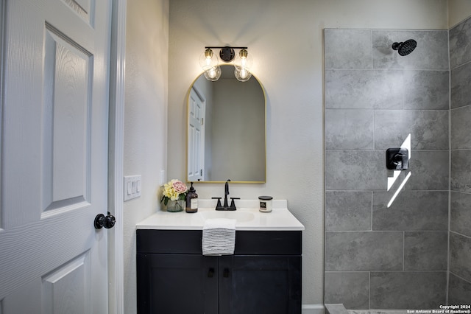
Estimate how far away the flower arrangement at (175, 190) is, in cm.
155.6
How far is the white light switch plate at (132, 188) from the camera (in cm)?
118.2
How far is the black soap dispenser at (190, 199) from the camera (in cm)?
157.3
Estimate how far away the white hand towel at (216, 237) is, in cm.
122.0
